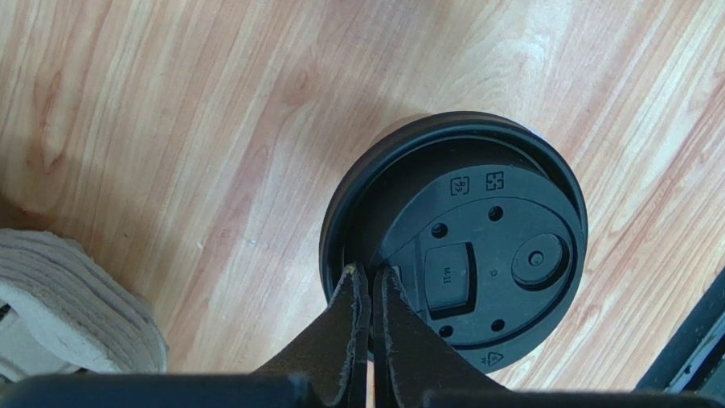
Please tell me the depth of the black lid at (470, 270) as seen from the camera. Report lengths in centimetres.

The depth is 15.4 centimetres.

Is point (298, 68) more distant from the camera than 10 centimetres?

yes

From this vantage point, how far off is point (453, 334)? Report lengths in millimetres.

Close to 157 millimetres.

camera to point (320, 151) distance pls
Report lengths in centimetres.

Somewhere near 26.4 centimetres.

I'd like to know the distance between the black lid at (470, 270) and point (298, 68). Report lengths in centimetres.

Around 14.3 centimetres, point to point.

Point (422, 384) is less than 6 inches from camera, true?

yes

